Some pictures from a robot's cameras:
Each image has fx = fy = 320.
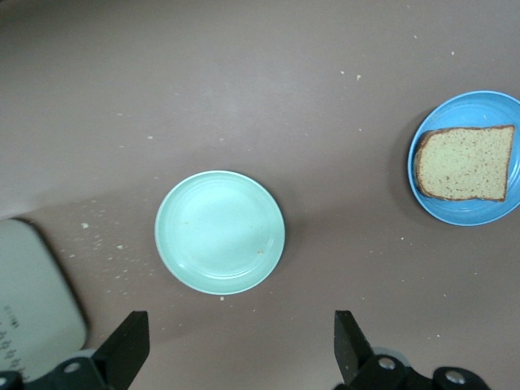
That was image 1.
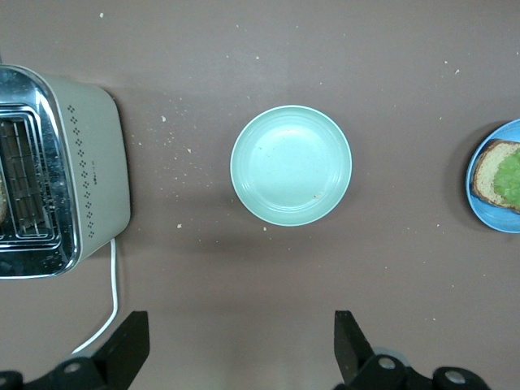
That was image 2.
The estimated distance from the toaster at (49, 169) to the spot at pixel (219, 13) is 13.1 inches.
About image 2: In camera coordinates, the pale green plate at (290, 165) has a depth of 20.9 inches.
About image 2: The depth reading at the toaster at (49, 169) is 13.8 inches.
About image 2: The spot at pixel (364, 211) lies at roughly 21.8 inches from the camera.
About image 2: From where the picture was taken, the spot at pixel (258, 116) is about 19.5 inches away.
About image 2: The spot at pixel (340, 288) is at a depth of 23.1 inches.
